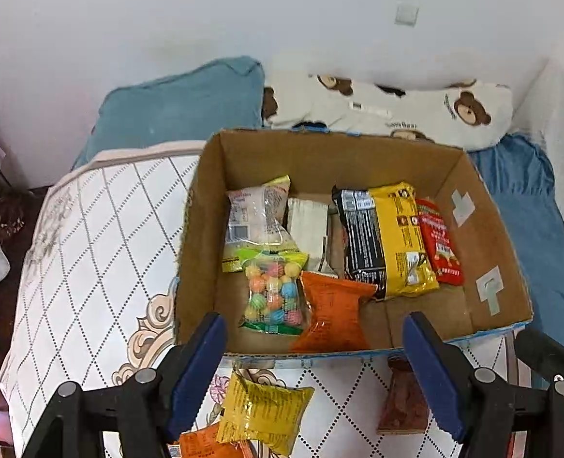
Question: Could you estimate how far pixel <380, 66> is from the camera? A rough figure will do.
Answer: 109 centimeters.

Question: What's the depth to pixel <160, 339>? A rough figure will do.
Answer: 31 centimeters.

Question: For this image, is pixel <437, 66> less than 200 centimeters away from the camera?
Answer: Yes.

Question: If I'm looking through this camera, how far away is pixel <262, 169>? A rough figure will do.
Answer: 38 centimeters.

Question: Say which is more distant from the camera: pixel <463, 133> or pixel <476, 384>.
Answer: Pixel <463, 133>.

